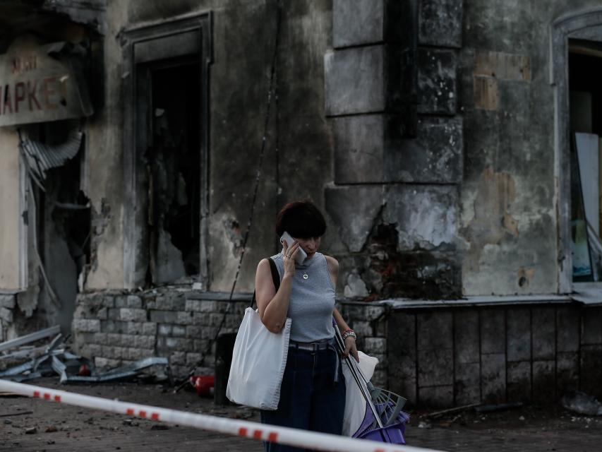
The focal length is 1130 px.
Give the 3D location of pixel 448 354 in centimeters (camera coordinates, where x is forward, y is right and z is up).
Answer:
(950, 124, -108)

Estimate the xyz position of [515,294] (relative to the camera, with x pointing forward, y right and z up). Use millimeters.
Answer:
(9948, 1894, -607)

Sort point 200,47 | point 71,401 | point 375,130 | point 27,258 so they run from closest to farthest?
point 71,401 < point 375,130 < point 200,47 < point 27,258

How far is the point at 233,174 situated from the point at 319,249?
1412 mm

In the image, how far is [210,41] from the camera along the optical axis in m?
11.0

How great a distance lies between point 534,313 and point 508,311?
293 mm

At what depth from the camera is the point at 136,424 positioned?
8871 mm

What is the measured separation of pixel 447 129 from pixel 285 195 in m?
1.62

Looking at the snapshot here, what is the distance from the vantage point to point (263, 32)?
10.4 meters

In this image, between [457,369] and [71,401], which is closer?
[71,401]

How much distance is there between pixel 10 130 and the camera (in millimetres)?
13690

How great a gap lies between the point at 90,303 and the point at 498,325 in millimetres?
4798

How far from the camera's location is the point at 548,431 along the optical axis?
8963 mm

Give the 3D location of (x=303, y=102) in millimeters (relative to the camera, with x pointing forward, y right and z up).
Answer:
(10016, 19, 1100)

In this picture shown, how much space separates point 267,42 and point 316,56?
717mm

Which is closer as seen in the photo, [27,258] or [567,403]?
[567,403]

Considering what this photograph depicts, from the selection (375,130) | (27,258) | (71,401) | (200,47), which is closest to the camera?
(71,401)

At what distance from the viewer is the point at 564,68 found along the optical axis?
10.4 m

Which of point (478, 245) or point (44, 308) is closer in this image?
point (478, 245)

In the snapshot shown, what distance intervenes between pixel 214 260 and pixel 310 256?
5496 mm

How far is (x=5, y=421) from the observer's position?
910 centimetres

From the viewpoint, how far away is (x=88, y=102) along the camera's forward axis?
1233 centimetres

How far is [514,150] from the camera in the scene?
10.0 m
